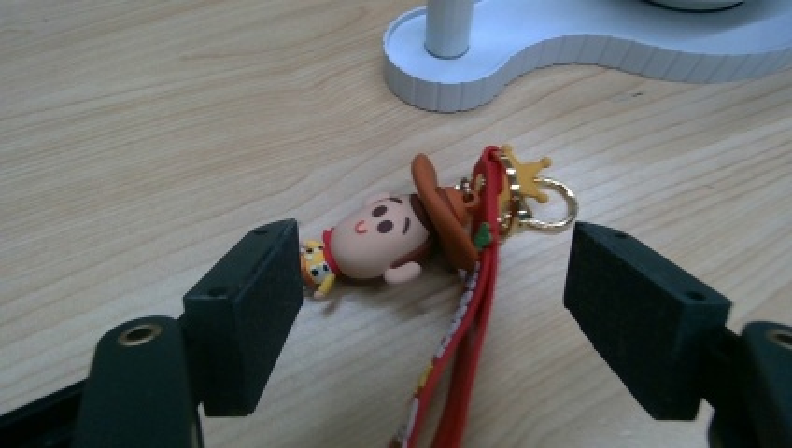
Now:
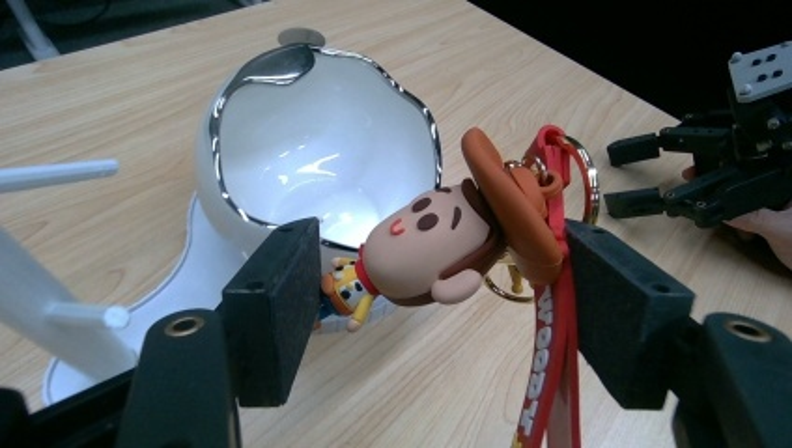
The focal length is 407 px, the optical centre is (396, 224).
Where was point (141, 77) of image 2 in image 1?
out of view
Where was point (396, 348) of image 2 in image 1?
[770, 113]
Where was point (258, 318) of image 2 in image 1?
on the gripper
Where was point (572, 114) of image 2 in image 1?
out of view
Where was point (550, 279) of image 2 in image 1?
on the gripper
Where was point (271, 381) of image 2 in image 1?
on the gripper
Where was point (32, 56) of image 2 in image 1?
out of view
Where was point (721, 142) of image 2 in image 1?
out of view
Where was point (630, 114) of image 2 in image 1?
out of view
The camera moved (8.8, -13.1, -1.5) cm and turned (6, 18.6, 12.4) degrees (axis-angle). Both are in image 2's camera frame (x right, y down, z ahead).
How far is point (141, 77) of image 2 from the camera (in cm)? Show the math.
Same point in image 1: out of view, so can't triangulate
Depth ~ 35.6 cm
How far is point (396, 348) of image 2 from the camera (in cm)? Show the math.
Same point in image 1: (770, 113)
Lens distortion: small
Without the rotation = (770, 113) rotated by (-6, -18.6, -12.4) degrees = (552, 125)
Parallax in y = 125 - 348 = -223 px
Pixels from centre = 125 - 224 = -99 px
Depth = (focal length * move down - pixels from centre * move ahead) / parallax = (407 * (-13.1) - (-99) * (-1.5)) / (-223) = (-5331.7 - 148.5) / (-223) = -5480.2 / (-223) = 24.6 cm
